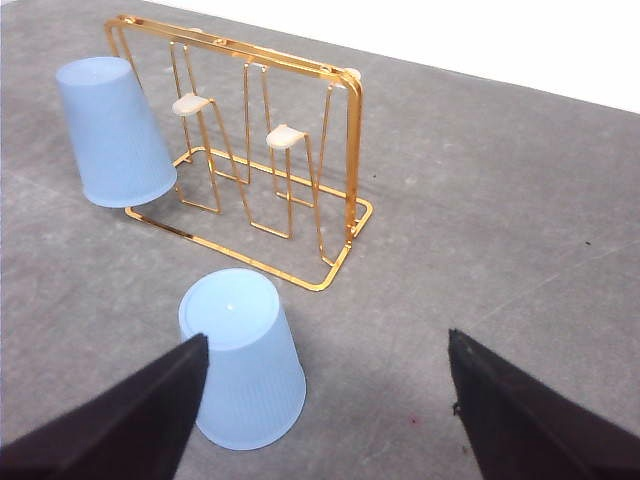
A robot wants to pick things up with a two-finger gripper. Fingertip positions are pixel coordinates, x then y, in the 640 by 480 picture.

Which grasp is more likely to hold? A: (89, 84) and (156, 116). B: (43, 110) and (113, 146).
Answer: A

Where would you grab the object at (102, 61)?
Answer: [[53, 113], [155, 103]]

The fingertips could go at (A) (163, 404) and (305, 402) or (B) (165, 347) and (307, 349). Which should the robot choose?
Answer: B

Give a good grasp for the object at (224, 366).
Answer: [[171, 365], [303, 329]]

